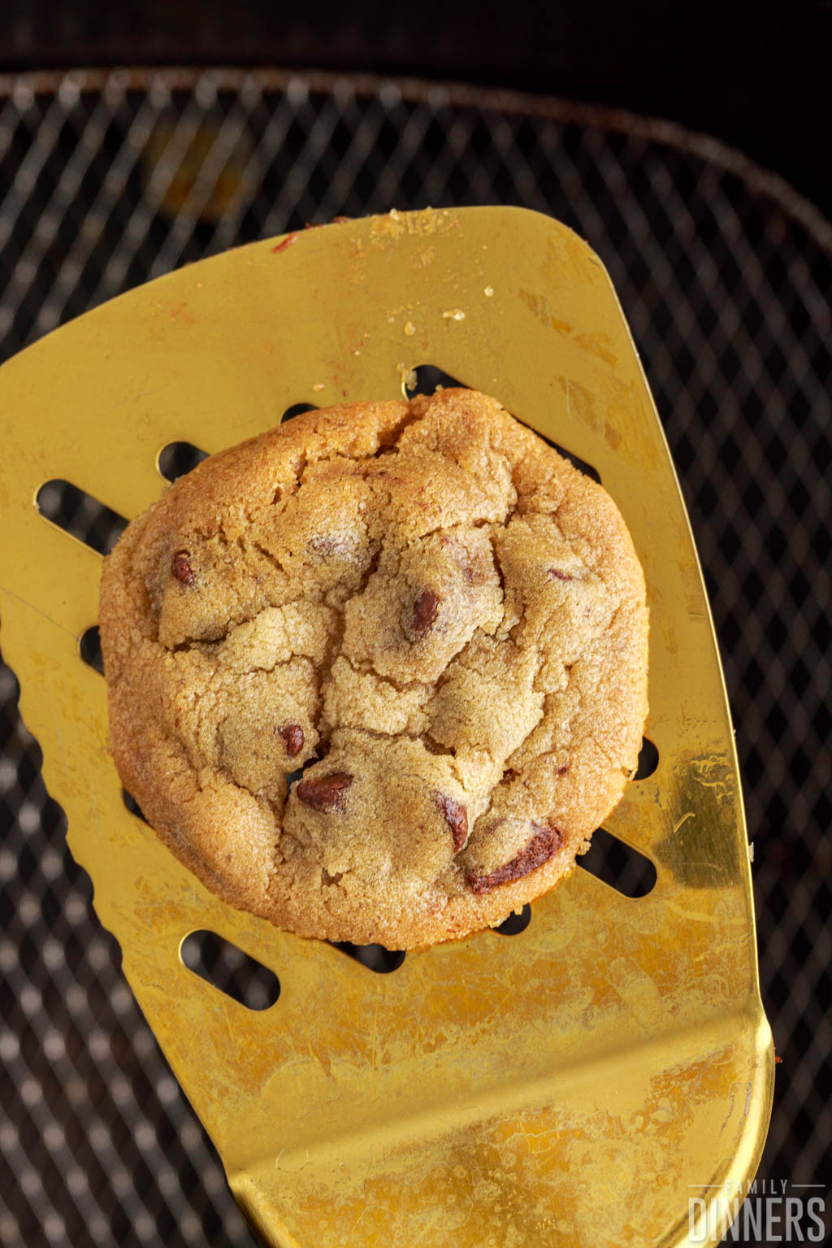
At full length, the chocolate chip at x=522, y=861 measures close to 12 mm.
As far as I can tell, the chocolate chip cookie at x=377, y=667 is 190 mm from the camera.
The chocolate chip cookie at x=377, y=667 measures 65 mm across.
